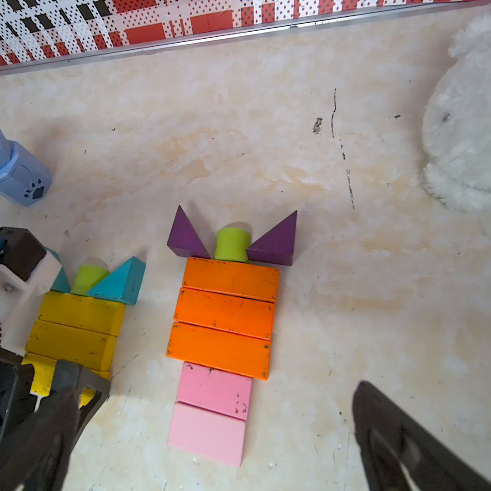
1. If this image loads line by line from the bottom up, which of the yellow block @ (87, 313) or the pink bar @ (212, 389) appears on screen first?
The pink bar
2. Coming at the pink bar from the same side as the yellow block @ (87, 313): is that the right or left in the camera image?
Left
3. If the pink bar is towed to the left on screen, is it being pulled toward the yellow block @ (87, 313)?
Yes
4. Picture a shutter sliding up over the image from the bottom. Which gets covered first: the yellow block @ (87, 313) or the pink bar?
The pink bar
